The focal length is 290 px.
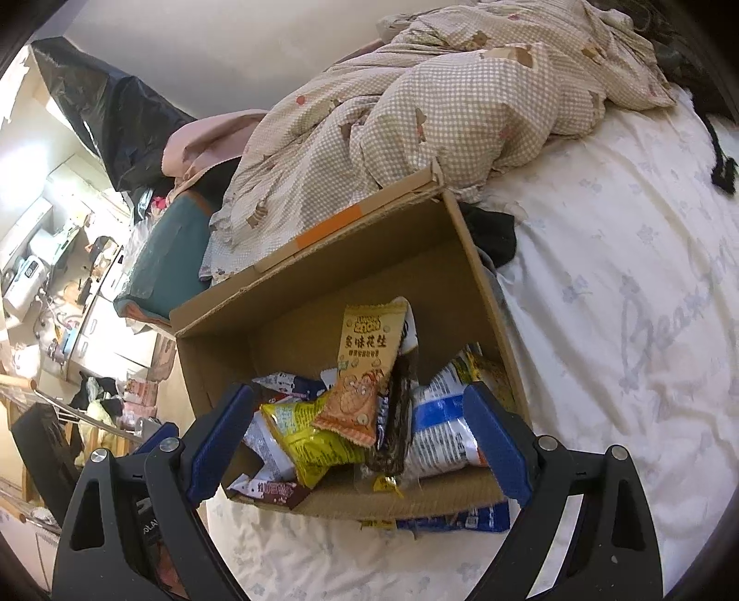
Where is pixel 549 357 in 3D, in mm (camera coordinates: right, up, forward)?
(165, -43, 202)

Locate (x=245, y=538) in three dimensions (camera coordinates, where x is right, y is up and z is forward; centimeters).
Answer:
(-15.6, -31.9, 27.3)

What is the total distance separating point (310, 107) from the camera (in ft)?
1.48

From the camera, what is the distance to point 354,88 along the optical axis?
0.40m

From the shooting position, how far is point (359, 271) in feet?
0.80

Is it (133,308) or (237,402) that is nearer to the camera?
(237,402)

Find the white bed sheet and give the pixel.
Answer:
(624, 301)

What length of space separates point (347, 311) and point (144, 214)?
3.340 feet

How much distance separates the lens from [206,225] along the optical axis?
2.488 feet

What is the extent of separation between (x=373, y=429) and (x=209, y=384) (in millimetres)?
189

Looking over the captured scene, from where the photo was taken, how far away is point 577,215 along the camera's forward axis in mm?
226

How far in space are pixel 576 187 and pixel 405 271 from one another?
0.24 m

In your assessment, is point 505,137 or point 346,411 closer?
point 346,411

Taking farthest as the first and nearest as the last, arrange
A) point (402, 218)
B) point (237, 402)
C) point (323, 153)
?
point (323, 153) → point (402, 218) → point (237, 402)

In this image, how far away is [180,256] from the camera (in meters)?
0.62

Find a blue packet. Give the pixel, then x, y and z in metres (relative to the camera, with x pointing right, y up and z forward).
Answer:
[467,520], at (0.079, -0.155, 0.152)

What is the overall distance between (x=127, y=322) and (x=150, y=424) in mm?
953

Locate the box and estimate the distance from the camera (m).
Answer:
(324, 296), 0.286 m

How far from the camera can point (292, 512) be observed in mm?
187

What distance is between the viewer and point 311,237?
364 millimetres
